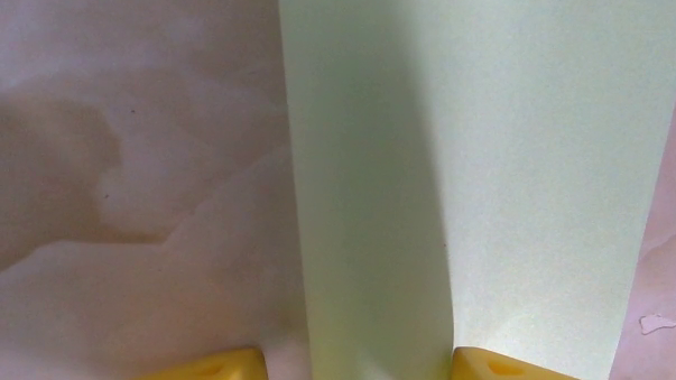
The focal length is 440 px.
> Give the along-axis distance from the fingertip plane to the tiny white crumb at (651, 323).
approx. 3.2 cm
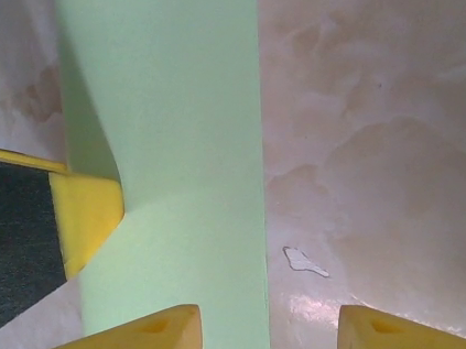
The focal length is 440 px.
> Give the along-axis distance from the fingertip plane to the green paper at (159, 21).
approx. 10.3 cm
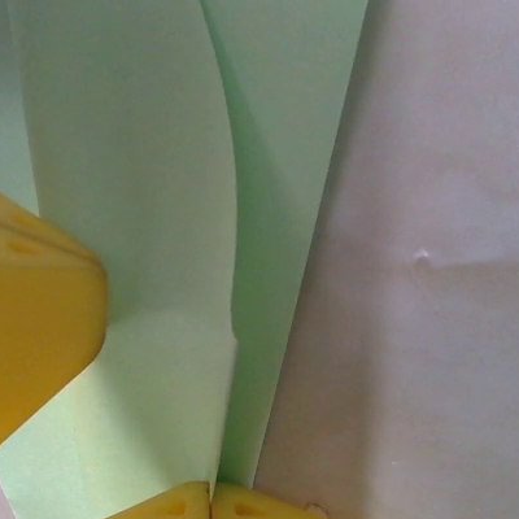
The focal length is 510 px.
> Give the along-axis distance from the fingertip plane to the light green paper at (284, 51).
approx. 1.0 cm
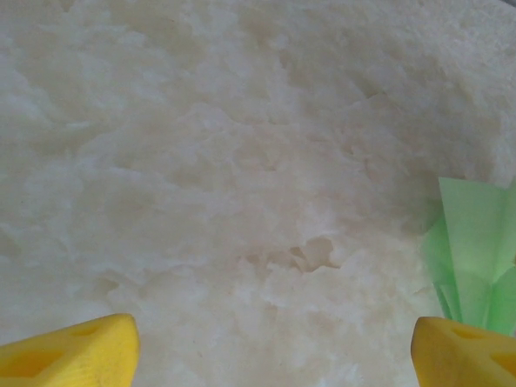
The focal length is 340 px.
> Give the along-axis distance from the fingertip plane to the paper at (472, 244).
approx. 21.9 cm
